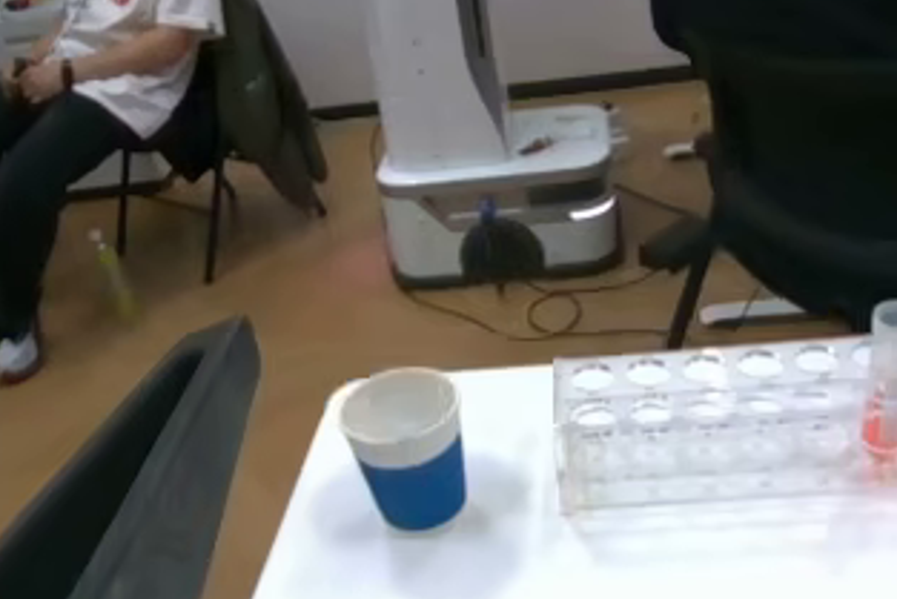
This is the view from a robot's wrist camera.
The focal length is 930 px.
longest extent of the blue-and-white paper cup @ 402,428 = 4 in
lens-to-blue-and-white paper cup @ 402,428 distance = 24 in
